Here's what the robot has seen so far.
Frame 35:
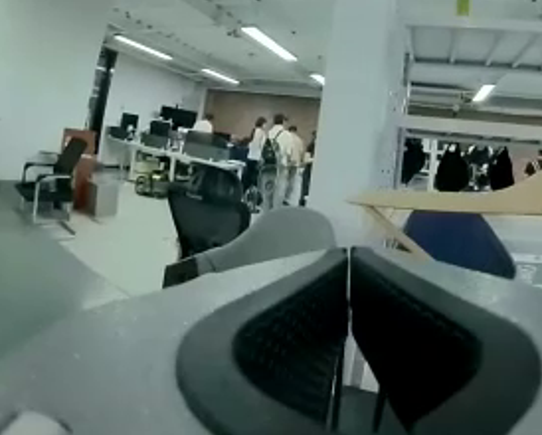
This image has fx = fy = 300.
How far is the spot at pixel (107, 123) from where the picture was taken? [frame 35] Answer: roughly 5.49 m
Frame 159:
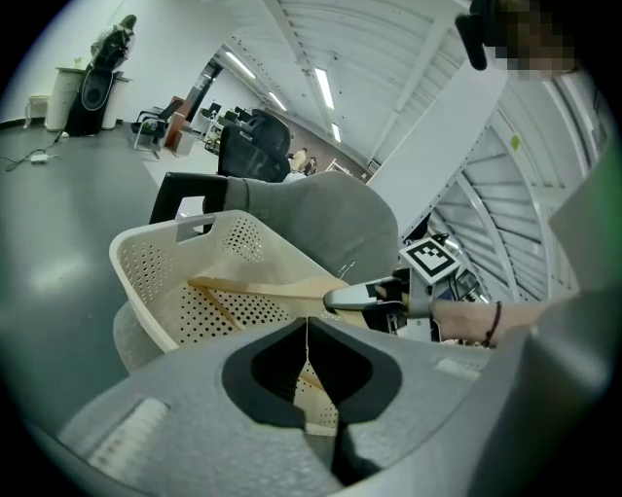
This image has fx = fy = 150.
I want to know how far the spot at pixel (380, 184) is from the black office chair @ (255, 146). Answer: roughly 0.60 m
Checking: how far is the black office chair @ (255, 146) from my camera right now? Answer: roughly 0.60 m
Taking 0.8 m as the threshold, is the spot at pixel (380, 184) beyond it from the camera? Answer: no
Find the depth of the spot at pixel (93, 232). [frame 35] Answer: roughly 3.43 m
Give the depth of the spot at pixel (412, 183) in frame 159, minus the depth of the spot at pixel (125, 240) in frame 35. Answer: -3.01 m
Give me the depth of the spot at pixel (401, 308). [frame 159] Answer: roughly 0.17 m
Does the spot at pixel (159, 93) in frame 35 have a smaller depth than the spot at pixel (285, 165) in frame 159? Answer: no
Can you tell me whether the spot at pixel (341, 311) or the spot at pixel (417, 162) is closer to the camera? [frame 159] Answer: the spot at pixel (341, 311)
